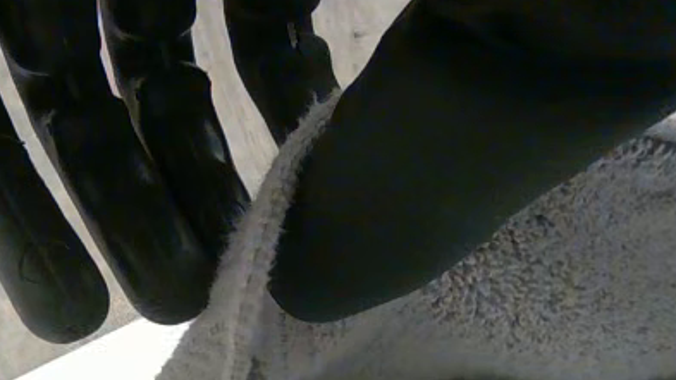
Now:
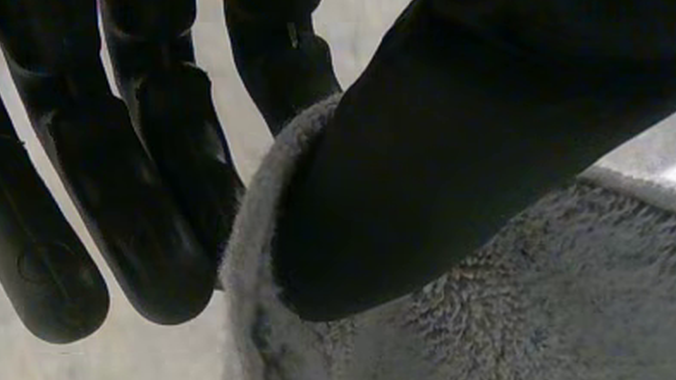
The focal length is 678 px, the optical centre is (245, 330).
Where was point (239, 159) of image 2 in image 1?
hidden
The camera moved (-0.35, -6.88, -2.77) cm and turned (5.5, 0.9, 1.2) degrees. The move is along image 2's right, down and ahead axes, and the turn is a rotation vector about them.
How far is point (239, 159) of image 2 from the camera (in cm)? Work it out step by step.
In image 1: hidden, so can't triangulate
Estimated depth ≈ 70.3 cm
